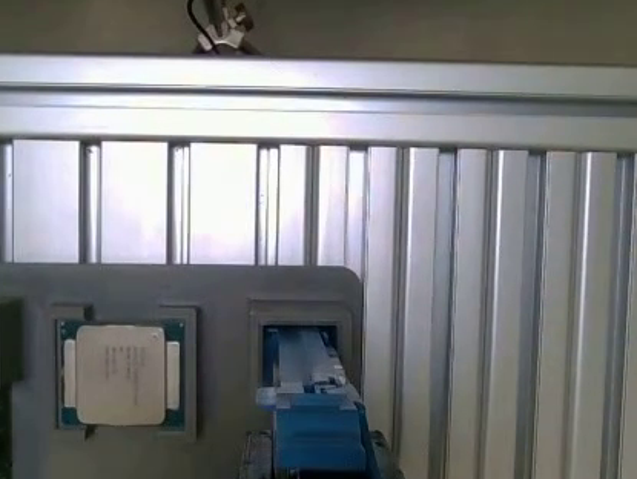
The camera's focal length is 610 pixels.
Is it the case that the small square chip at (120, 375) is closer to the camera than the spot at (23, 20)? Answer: yes
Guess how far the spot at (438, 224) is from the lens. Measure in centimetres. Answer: Looks like 27.4 centimetres.
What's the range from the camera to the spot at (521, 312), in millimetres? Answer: About 277 millimetres from the camera.
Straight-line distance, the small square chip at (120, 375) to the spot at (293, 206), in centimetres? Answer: Best guess: 10.3 centimetres.
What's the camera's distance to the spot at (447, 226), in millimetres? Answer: 275 millimetres or so.
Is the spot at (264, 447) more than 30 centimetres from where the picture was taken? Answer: no
